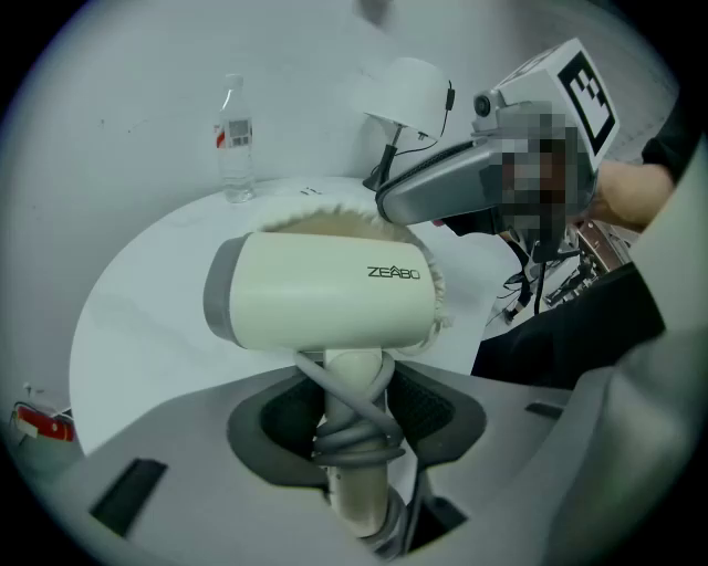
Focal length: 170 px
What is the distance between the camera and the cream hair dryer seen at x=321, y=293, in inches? roughly 3.3 in
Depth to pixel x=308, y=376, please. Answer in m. roughly 0.087 m
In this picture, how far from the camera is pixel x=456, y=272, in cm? roughly 29.0 cm
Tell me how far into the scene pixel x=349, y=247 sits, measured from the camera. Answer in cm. roughly 9.7 cm
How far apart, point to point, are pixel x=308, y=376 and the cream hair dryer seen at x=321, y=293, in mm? roughly 49 mm
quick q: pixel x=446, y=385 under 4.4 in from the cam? yes
